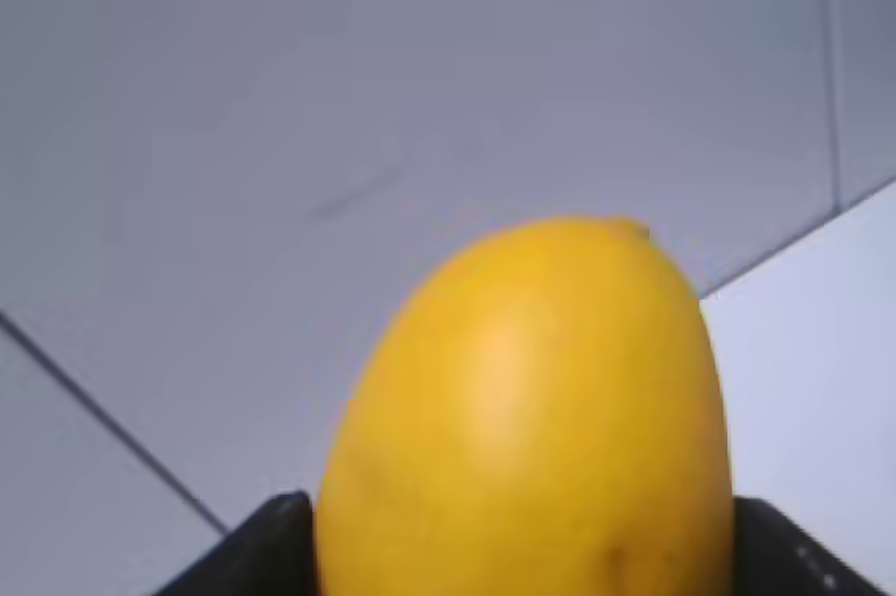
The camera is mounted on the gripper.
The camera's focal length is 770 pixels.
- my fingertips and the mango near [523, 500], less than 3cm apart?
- No.
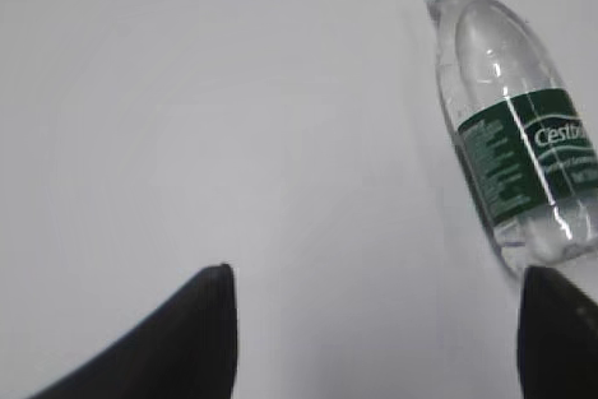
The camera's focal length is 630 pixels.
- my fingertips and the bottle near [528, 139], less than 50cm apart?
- Yes.
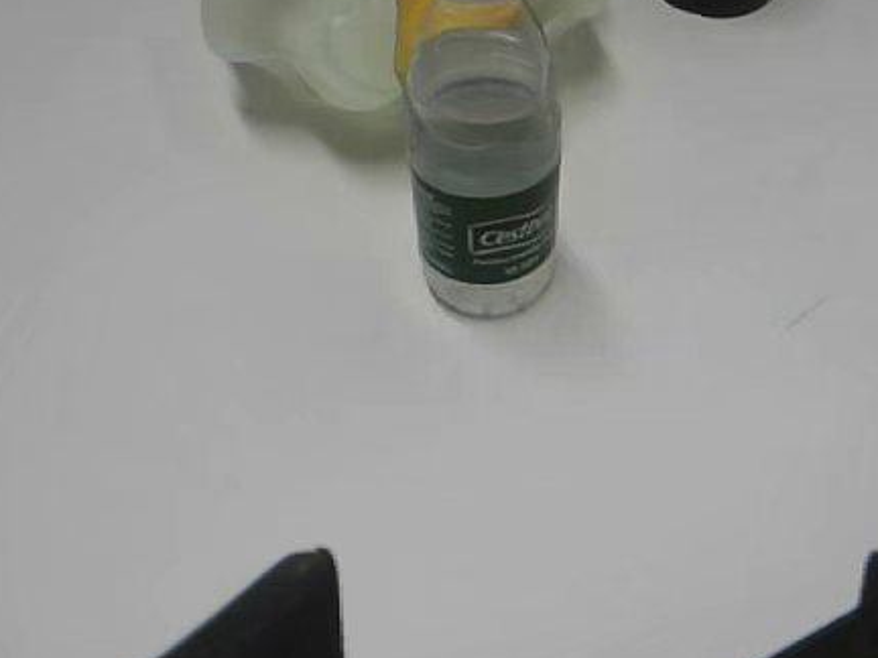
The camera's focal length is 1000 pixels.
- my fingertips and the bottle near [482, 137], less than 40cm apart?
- Yes.
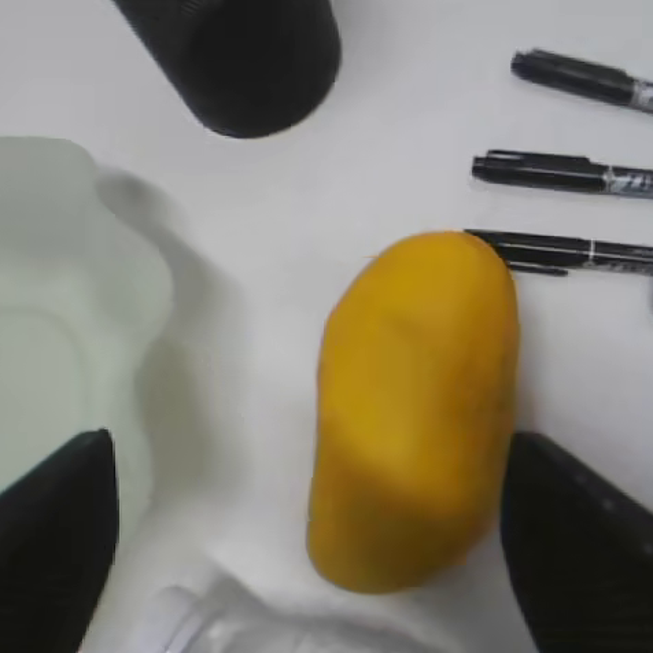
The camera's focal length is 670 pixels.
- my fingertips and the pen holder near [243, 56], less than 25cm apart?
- Yes.
